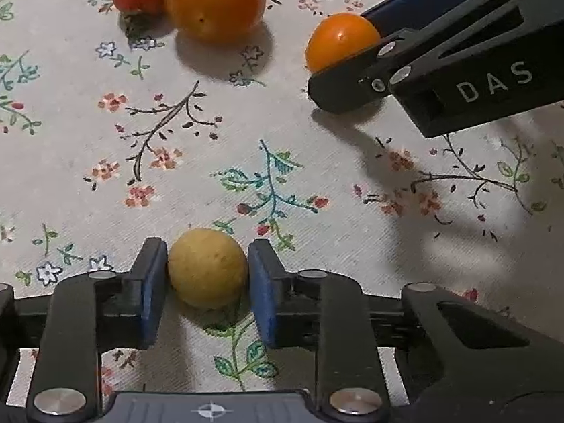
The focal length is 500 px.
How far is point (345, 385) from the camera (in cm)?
6.2
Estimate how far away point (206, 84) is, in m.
0.205
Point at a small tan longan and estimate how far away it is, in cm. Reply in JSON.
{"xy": [208, 267], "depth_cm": 14.1}
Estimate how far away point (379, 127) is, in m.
0.192
